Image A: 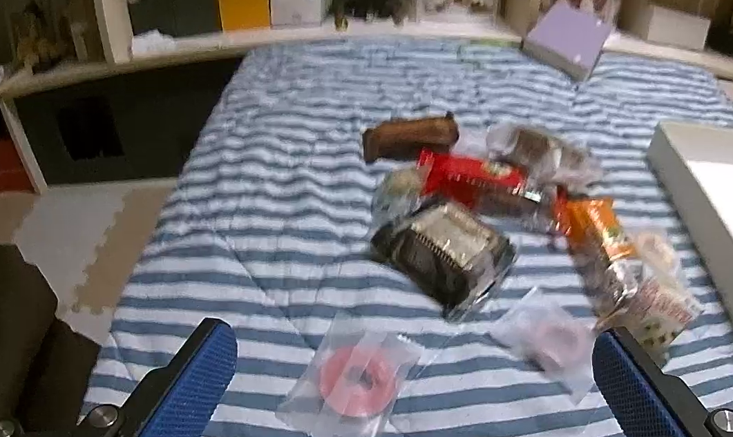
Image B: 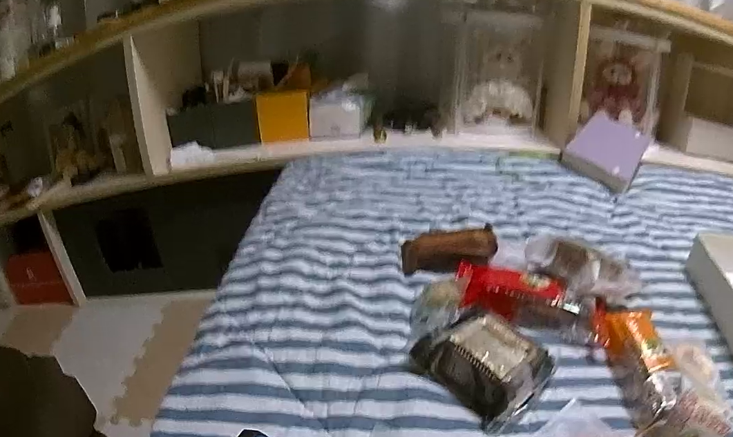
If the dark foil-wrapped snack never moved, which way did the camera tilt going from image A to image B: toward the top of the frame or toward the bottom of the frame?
Toward the top of the frame.

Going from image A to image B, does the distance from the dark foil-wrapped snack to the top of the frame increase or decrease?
Increase.

